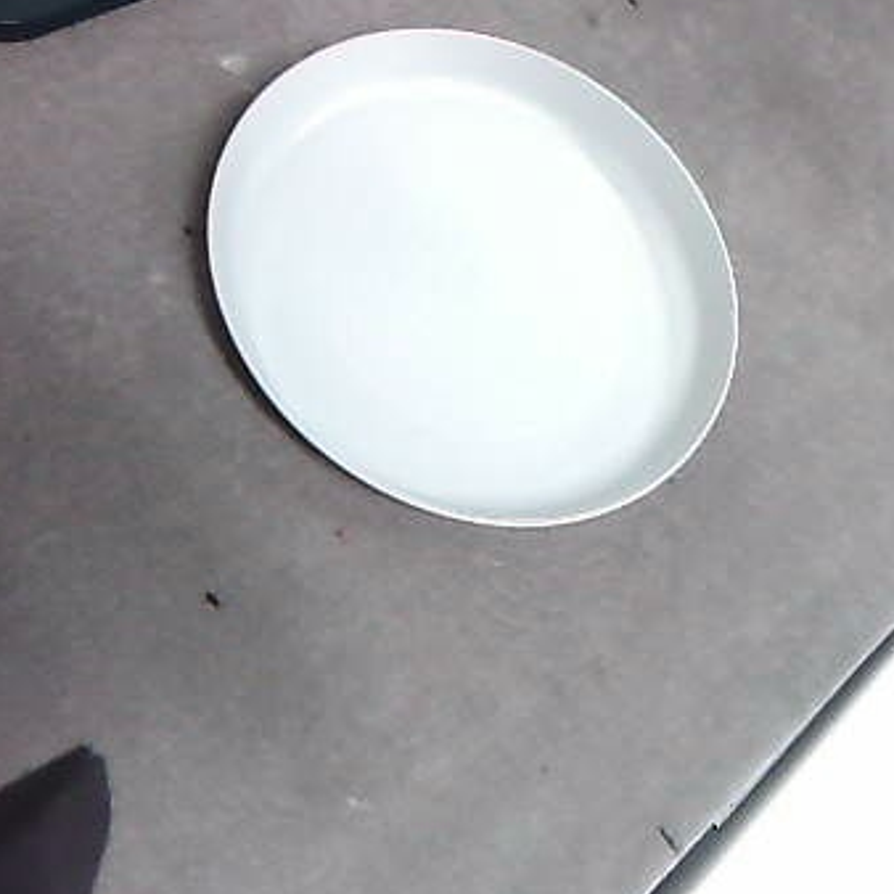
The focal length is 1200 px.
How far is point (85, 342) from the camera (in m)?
0.368
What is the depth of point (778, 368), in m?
0.463
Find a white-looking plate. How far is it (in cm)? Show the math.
Location: (474, 286)
Edge pixels: (275, 79), (671, 475)
Size in pixels = √((671 − 275)² + (475 − 79)²) = 560 px
Real size ≈ 19.1 cm
Distance = focal length × real size ÷ size in pixels = 1200 × 19.1 ÷ 560 = 40.9 cm
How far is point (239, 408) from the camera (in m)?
0.379
